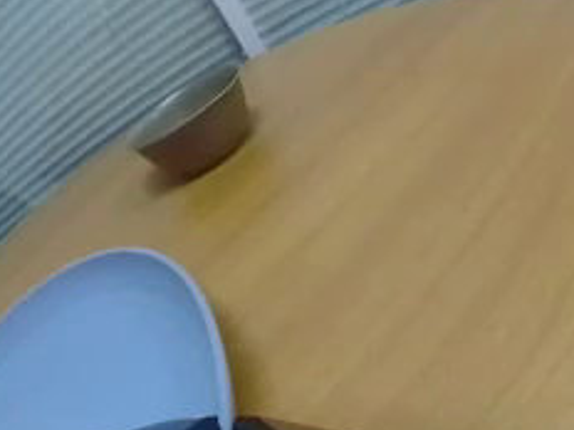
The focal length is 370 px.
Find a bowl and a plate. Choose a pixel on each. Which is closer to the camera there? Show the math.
Bowl: pixel (199, 127), depth: about 25.7 cm
Plate: pixel (110, 349), depth: about 17.5 cm
Comparison: 17.5 < 25.7
Closer to the camera: plate
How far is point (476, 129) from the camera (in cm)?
16.3
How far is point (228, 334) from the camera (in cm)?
16.4
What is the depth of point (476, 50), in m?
0.21
